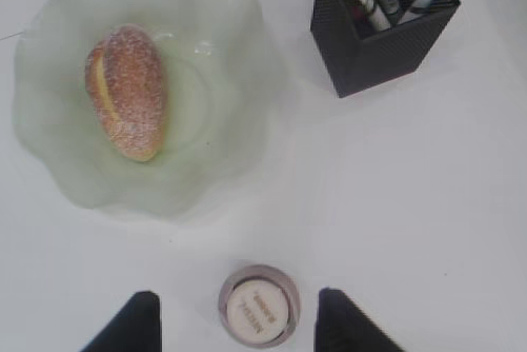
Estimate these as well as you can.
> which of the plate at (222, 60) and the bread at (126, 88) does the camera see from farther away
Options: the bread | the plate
the plate
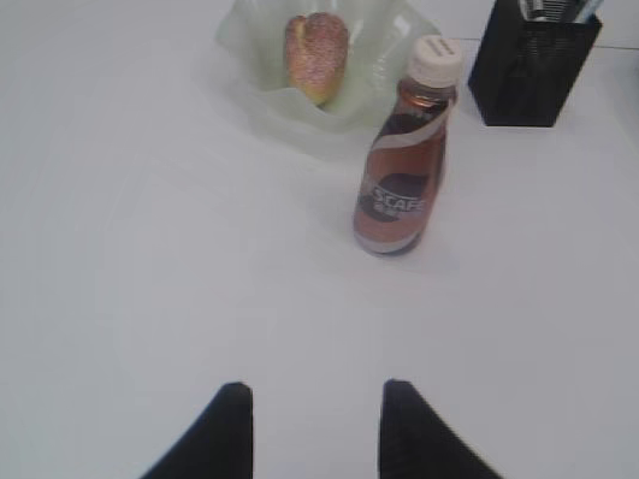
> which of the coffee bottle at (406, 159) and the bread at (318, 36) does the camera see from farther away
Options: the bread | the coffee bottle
the bread
